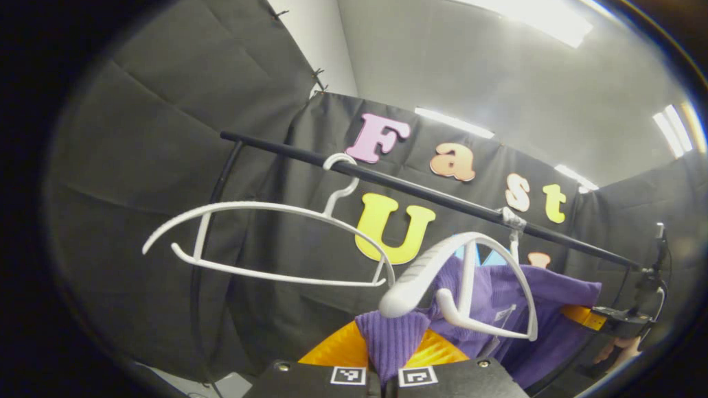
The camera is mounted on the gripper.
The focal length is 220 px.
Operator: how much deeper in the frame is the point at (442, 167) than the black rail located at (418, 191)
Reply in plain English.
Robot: Behind the black rail located at (418, 191), at a greater camera distance, sits the point at (442, 167), by 82.0 cm.
